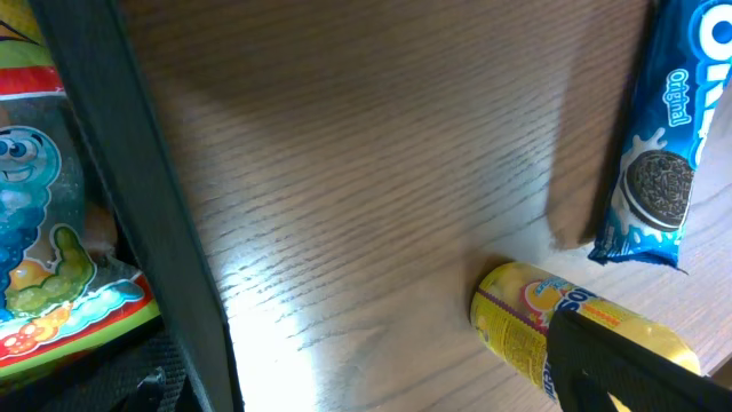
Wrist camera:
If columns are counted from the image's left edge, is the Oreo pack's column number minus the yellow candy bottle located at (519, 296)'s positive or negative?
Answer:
positive
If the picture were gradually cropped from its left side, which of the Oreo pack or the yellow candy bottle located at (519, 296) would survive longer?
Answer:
the Oreo pack
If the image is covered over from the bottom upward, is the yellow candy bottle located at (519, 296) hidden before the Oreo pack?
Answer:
yes
